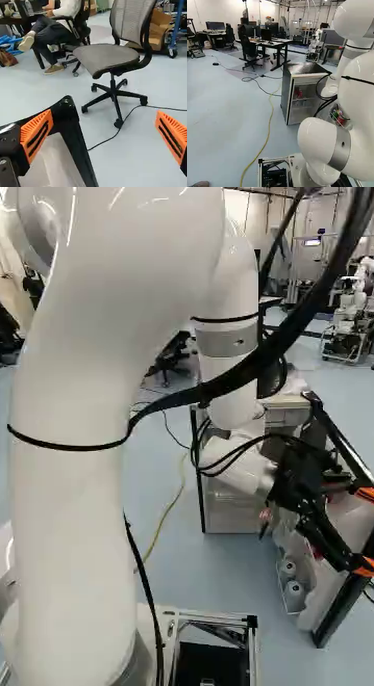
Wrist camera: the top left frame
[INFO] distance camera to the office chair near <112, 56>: 93.2cm
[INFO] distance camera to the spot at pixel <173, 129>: 13.3cm
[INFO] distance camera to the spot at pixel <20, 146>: 12.1cm
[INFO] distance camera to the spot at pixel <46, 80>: 190.2cm
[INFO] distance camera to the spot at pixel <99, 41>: 308.6cm
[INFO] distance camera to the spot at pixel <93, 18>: 571.3cm
